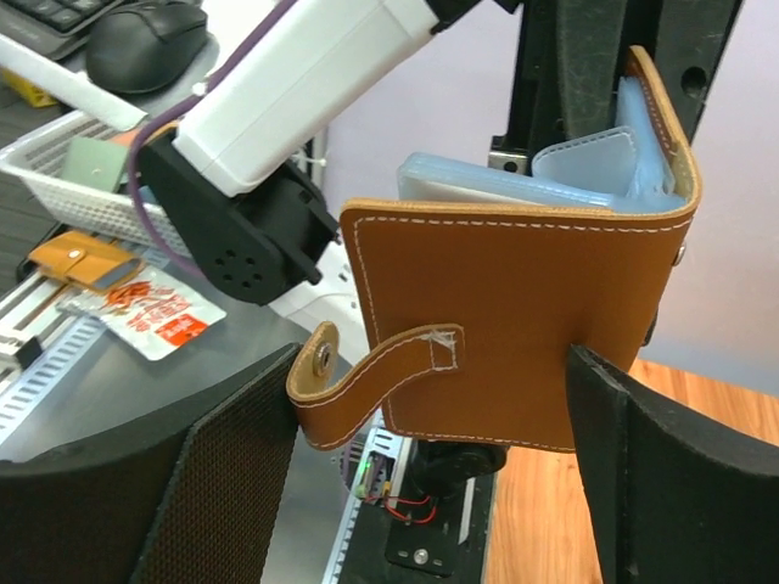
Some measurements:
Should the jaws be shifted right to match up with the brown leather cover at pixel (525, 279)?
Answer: Yep.
